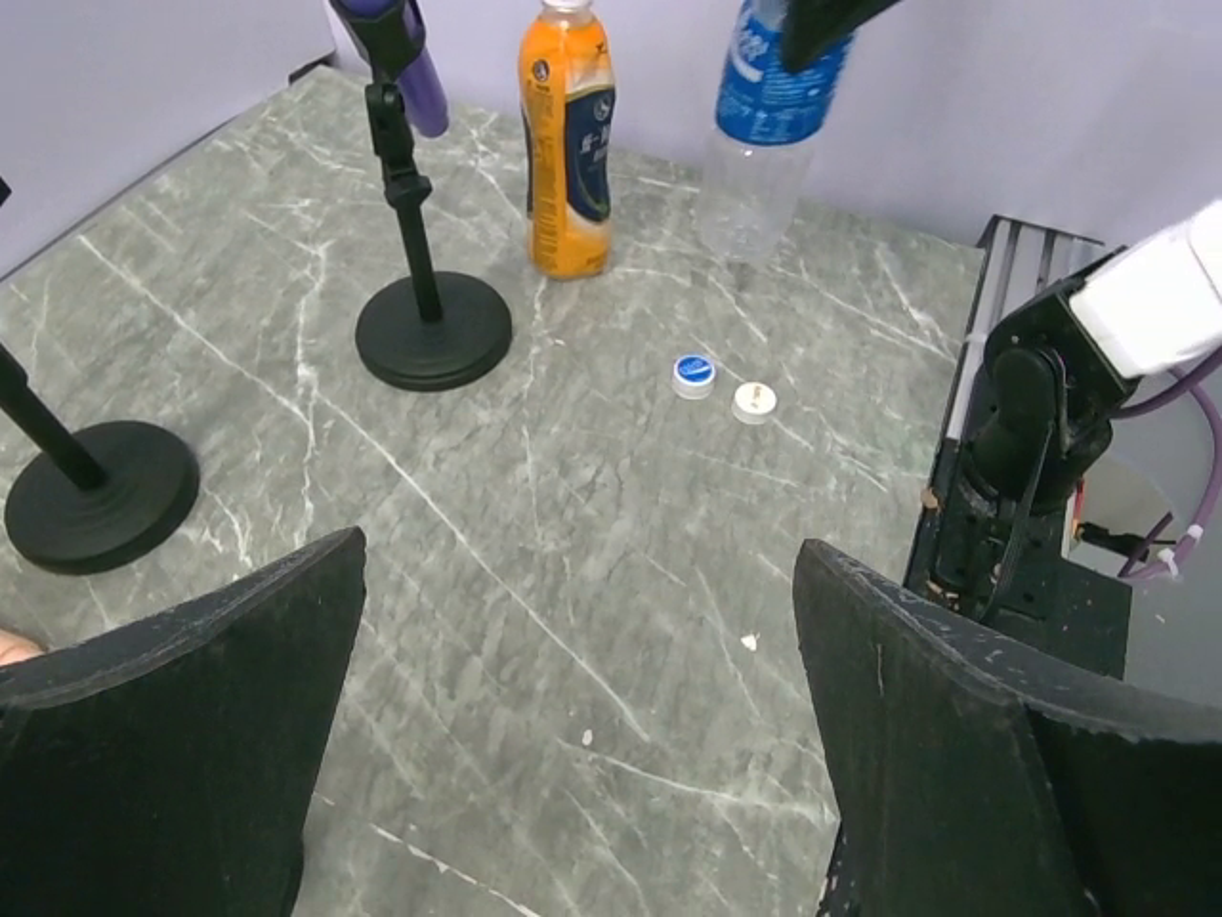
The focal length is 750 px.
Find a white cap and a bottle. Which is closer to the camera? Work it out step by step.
White cap: at (753, 400), depth ≈ 52.0 cm
Bottle: at (566, 75), depth ≈ 46.7 cm
Comparison: 46.7 < 52.0
Closer: bottle
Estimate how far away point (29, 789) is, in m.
0.07
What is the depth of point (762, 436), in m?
0.52
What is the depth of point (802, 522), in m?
0.48
